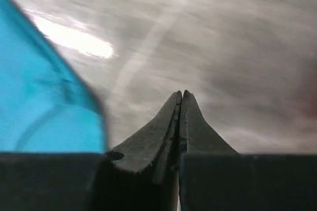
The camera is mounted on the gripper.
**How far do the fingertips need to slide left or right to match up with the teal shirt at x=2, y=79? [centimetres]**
left by 10.7

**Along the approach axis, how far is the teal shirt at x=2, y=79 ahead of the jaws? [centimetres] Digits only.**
2.3

